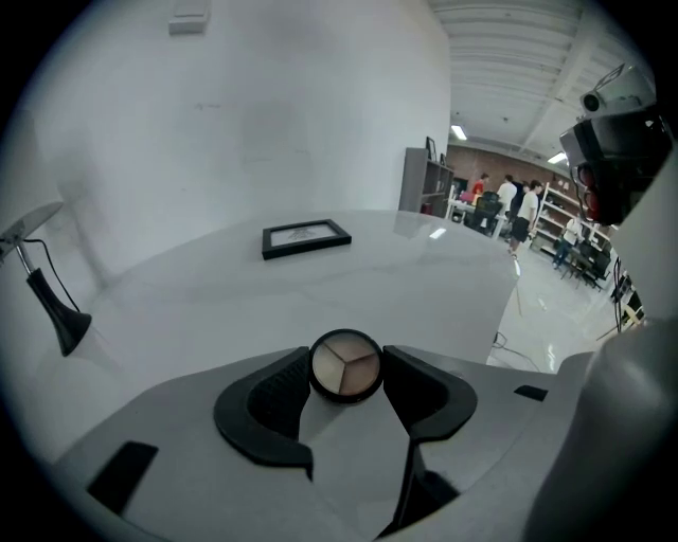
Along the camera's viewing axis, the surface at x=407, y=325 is 14.6cm out.
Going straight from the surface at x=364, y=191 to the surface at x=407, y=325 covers 68.8cm.
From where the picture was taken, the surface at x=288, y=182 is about 44.3cm away.
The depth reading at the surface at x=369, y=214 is 45.5cm.
